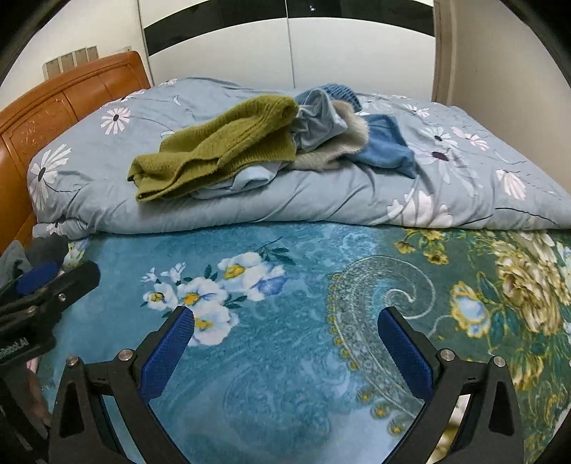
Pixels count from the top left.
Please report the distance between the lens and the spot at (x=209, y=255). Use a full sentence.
The estimated depth of the spot at (x=209, y=255) from the camera is 0.316 meters.
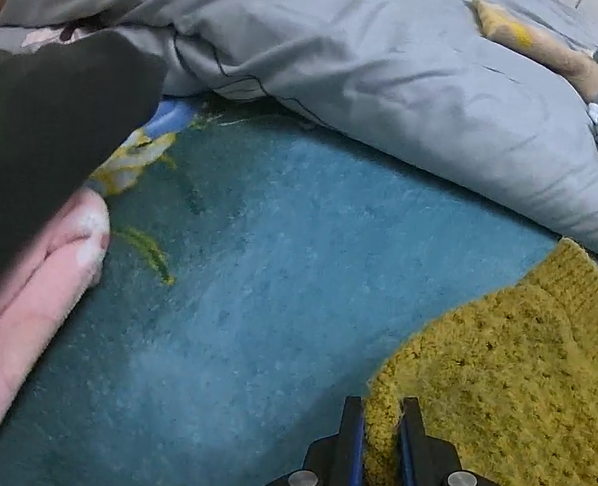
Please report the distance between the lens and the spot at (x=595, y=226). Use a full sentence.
The estimated depth of the spot at (x=595, y=226) from the camera is 0.201 meters.
